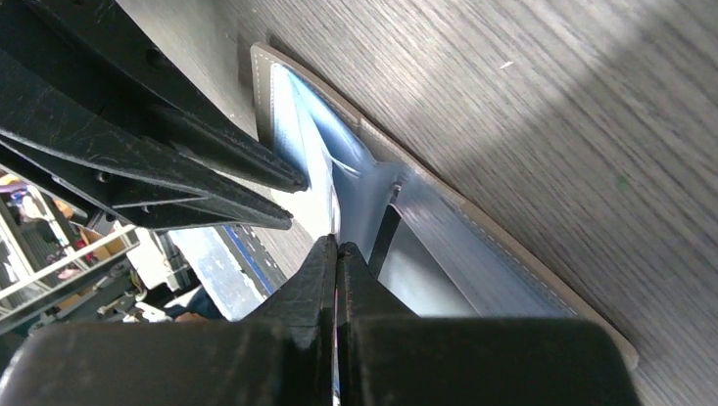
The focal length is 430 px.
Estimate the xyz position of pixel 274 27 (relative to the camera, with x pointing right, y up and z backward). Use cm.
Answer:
(-3.2, 6.6, -15.8)

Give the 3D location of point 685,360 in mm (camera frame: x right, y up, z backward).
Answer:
(73, -35, -96)

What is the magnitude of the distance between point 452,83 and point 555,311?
6.7cm

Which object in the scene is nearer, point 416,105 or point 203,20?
point 416,105

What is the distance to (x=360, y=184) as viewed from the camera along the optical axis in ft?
0.493

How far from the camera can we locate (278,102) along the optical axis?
6.79 inches

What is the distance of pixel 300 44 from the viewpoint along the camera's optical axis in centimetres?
15.0

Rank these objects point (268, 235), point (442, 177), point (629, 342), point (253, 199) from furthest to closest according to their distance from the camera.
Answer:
1. point (268, 235)
2. point (253, 199)
3. point (442, 177)
4. point (629, 342)

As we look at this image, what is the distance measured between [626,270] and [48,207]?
14.049 ft

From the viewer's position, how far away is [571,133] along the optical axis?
0.089 metres

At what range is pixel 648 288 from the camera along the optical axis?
0.094 meters

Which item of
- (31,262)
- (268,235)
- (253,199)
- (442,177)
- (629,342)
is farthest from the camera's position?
(31,262)

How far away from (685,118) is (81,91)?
184 mm

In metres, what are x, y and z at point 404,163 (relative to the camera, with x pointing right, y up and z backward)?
(0.014, 0.013, -0.136)

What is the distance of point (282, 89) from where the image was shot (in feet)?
0.551

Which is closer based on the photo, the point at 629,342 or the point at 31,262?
the point at 629,342

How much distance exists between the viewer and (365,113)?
14.2 centimetres

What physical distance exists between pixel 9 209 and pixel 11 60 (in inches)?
169.48

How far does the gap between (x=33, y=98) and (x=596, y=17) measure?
15.9 cm

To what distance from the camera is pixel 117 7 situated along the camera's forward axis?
0.152 meters

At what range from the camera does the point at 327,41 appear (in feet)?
0.450

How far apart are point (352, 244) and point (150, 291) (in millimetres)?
1112

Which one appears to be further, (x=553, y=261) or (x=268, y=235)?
(x=268, y=235)
